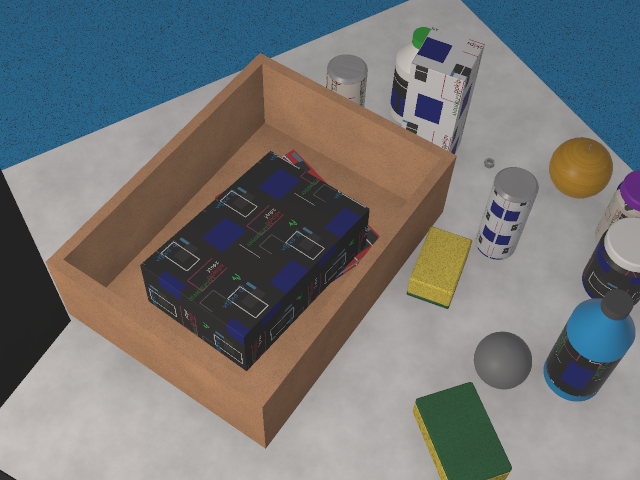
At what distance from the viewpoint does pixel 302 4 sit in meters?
2.693

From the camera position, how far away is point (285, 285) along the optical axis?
3.152 feet

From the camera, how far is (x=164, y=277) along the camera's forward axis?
3.162ft

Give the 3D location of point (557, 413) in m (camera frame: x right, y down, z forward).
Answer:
(0.276, 0.202, 1.005)

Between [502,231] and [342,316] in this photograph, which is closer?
[342,316]

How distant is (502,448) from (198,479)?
336 millimetres

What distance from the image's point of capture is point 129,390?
3.309 feet

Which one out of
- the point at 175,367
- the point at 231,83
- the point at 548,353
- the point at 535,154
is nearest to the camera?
the point at 175,367

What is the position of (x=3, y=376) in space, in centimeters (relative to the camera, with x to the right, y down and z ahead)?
(-30.1, 13.0, 82.2)

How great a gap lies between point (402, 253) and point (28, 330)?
18.08 inches

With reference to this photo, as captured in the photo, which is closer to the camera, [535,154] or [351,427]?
[351,427]

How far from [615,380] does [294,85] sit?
543mm

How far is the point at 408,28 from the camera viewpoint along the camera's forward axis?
4.433 ft

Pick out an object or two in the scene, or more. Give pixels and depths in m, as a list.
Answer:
- box (442, 87): 1.051 m

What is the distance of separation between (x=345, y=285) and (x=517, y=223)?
241mm

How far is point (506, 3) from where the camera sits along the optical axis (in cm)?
271.7

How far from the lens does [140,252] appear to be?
1.109m

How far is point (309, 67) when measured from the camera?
130.0 centimetres
